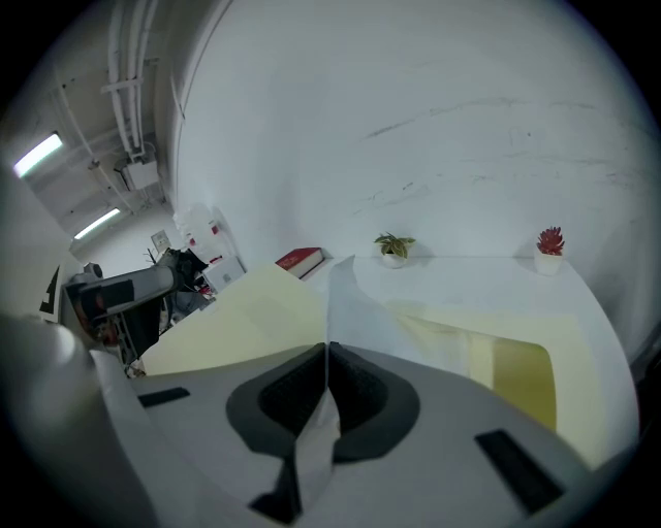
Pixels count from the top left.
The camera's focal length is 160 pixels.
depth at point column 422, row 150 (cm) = 24.0
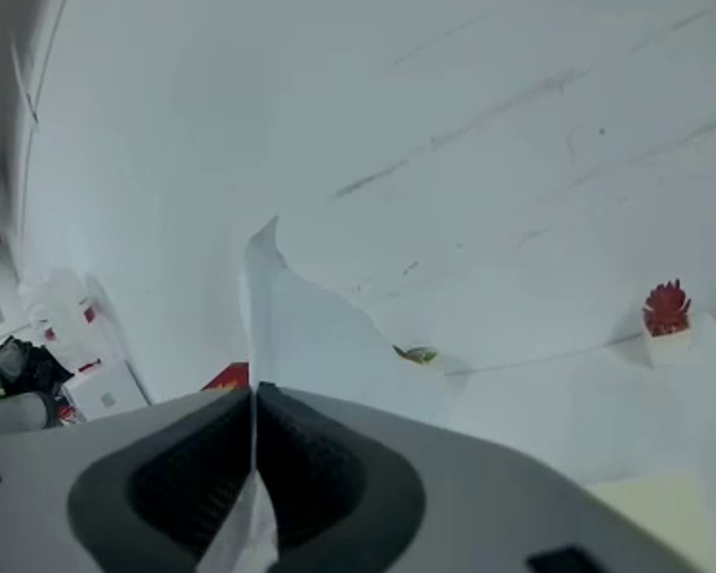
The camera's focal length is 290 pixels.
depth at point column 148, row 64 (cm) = 38.7
